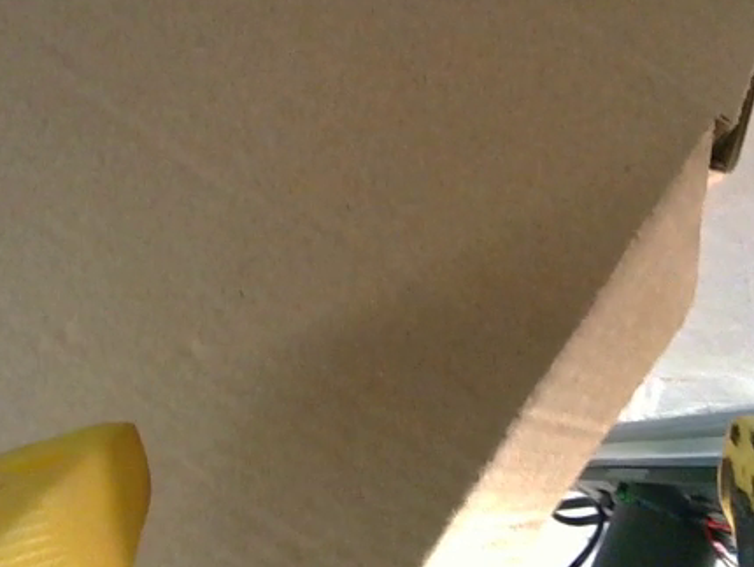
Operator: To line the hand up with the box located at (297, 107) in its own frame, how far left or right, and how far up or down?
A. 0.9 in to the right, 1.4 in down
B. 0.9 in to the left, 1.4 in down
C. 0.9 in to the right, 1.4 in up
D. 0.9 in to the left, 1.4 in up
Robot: D. 0.9 in to the left, 1.4 in up
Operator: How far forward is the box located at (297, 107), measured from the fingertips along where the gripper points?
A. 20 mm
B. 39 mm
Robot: B. 39 mm
